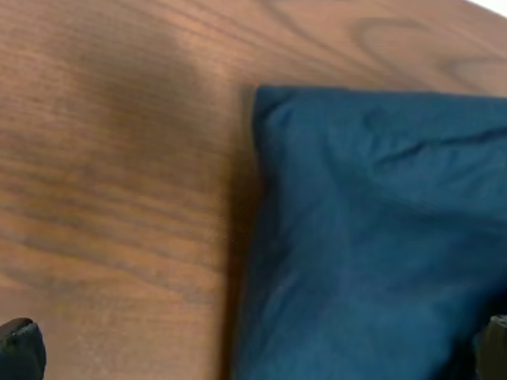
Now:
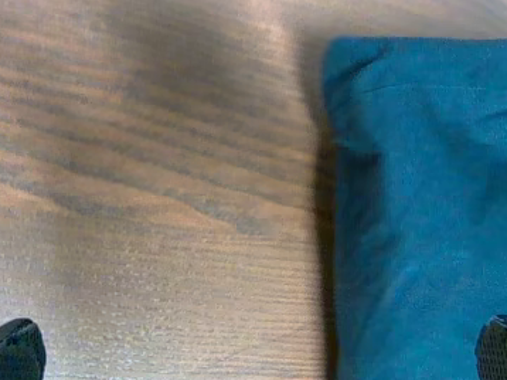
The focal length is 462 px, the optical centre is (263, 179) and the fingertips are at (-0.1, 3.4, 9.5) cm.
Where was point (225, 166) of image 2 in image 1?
[175, 240]
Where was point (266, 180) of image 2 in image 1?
[213, 252]
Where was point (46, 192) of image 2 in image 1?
[0, 267]
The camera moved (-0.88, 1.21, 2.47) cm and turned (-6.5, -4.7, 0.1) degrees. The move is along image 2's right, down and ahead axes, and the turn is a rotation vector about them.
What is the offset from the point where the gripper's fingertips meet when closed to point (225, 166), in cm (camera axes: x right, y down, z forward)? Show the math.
In image 1: (175, 240)
Lens distortion: small
With the camera's turn undone = (175, 240) rotated by (6.5, 4.7, -0.1) degrees = (214, 187)
Parallax in y = 187 − 166 = 21 px
Pixels from centre = 187 − 179 = 8 px
Depth = (focal length × move down − pixels from centre × move ahead) ÷ parallax = (462 × 1.21 − 8 × 2.47) ÷ 21 = (559.02 − 19.76) ÷ 21 = 539.26 ÷ 21 = 25.7 cm
Right of the camera = (x − centre x) × depth ÷ focal length = (225 − 263) × 25.7 ÷ 462 = -2.1 cm
Down from the camera = (y − centre y) × depth ÷ focal length = (166 − 179) × 25.7 ÷ 462 = -0.7 cm
From the fingertips = (right, down, depth) − fingertips = (-2.1, -0.7, 25.7) − (-0.1, 3.4, 9.5) = (-2.0, -4.1, 16.2) cm
Between the fingers? no
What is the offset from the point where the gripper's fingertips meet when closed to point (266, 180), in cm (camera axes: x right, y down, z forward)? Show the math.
In image 1: (213, 252)
Lens distortion: small
With the camera's turn undone = (213, 252) rotated by (6.5, 4.7, -0.1) degrees = (252, 199)
Parallax in y = 199 − 180 = 19 px
Pixels from centre = 199 − 179 = 20 px
Depth = (focal length × move down − pixels from centre × move ahead) ÷ parallax = (462 × 1.21 − 20 × 2.47) ÷ 19 = (559.02 − 49.4) ÷ 19 = 509.62 ÷ 19 = 26.8 cm
Right of the camera = (x − centre x) × depth ÷ focal length = (266 − 263) × 26.8 ÷ 462 = 0.2 cm
Down from the camera = (y − centre y) × depth ÷ focal length = (180 − 179) × 26.8 ÷ 462 = 0.1 cm
From the fingertips = (right, down, depth) − fingertips = (0.2, 0.1, 26.8) − (-0.1, 3.4, 9.5) = (0.3, -3.3, 17.3) cm
Between the fingers? no
